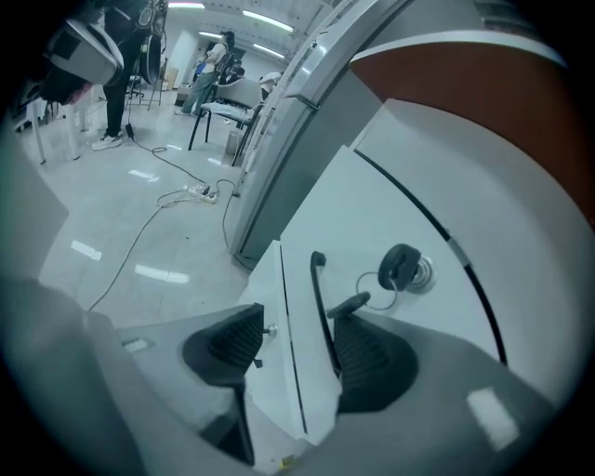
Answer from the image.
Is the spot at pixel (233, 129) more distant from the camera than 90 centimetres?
Yes.
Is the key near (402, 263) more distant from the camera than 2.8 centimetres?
Yes.
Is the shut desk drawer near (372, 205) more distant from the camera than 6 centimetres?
Yes.
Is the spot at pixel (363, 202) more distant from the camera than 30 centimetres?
No.
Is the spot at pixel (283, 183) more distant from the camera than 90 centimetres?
No.
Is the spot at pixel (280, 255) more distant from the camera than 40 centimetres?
No.
